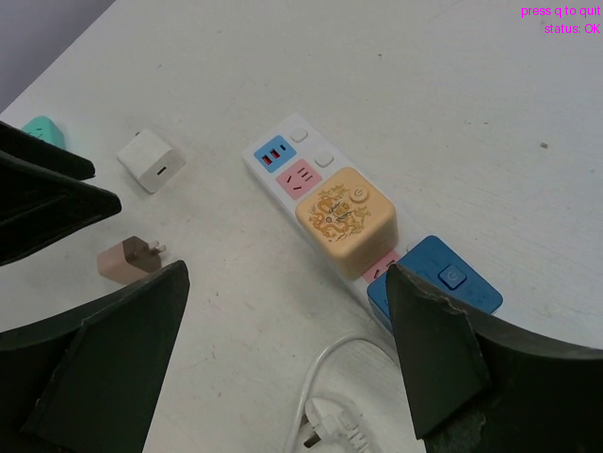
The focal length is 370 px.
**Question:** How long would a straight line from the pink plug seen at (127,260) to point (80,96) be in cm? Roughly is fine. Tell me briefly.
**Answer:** Best guess: 35 centimetres.

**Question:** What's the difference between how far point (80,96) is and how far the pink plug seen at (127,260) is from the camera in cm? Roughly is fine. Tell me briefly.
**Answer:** About 20 centimetres.

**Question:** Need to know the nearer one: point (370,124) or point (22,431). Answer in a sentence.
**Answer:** That's point (22,431).

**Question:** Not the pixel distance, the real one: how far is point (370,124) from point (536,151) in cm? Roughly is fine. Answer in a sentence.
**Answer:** They're about 16 centimetres apart.

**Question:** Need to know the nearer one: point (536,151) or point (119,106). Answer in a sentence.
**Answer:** It looks like point (536,151) is nearer.

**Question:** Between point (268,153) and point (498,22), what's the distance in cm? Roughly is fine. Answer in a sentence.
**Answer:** They're about 30 centimetres apart.

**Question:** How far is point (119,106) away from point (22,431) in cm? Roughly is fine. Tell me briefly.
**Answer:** 54 centimetres or so.

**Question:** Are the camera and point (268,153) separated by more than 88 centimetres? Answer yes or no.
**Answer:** no

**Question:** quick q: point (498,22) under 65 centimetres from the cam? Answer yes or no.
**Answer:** yes

